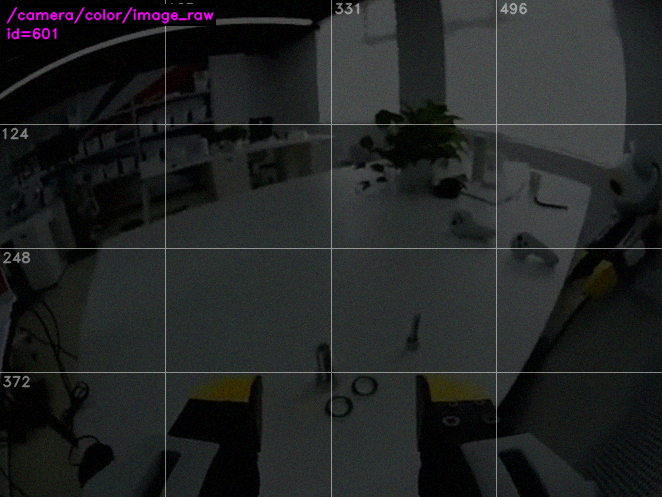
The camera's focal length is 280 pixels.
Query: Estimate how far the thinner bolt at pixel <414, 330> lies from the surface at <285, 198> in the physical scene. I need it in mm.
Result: approximately 809 millimeters
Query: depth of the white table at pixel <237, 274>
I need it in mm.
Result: approximately 593 millimeters
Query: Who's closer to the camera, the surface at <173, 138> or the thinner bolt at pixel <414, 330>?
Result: the thinner bolt at pixel <414, 330>
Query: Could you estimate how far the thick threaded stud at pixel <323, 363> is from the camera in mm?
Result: approximately 316 millimeters
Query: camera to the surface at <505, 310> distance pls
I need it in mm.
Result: approximately 420 millimeters
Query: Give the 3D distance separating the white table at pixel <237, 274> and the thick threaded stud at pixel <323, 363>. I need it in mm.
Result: approximately 350 millimeters
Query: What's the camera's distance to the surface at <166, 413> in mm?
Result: approximately 286 millimeters
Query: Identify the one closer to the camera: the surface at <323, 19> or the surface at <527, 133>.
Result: the surface at <527, 133>
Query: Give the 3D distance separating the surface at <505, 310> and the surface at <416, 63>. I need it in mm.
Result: approximately 2995 millimeters
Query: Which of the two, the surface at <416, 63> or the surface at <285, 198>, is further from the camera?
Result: the surface at <416, 63>
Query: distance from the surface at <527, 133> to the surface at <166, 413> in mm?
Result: approximately 2842 millimeters
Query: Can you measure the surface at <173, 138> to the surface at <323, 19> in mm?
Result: approximately 3281 millimeters
